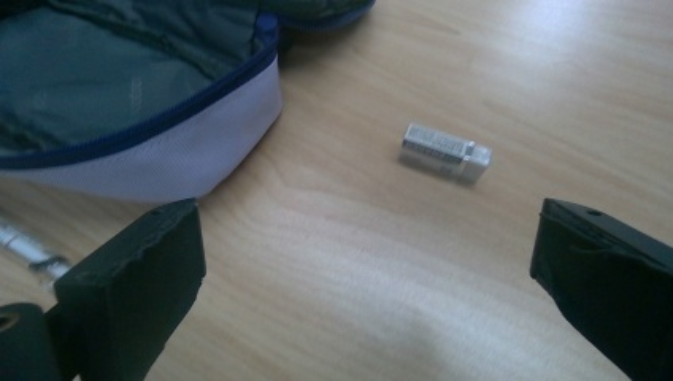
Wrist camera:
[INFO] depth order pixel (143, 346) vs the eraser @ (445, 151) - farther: the eraser @ (445, 151)
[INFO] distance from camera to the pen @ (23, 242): 6.2 inches
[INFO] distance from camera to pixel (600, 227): 2.8 inches
